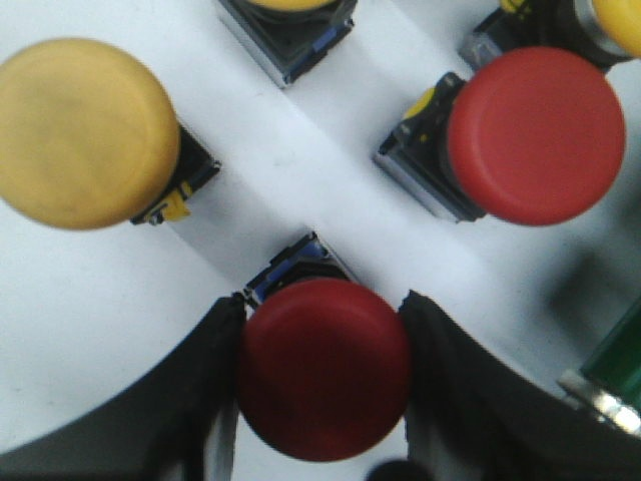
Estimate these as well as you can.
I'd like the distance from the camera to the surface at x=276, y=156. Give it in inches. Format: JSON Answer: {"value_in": 6.8}
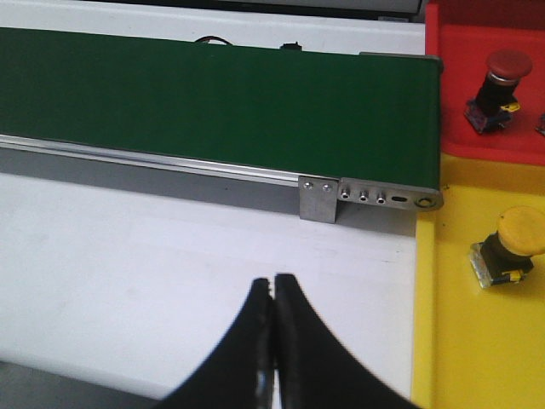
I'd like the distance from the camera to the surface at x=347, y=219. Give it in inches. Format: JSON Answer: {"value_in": 15.6}
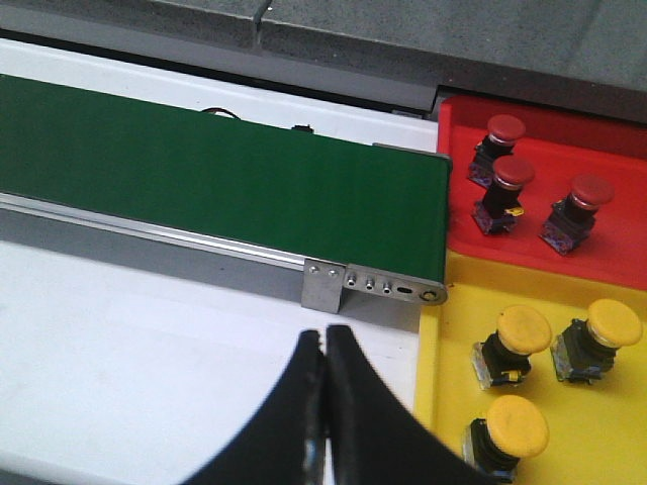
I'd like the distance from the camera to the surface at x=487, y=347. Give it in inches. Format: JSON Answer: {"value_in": 15.3}
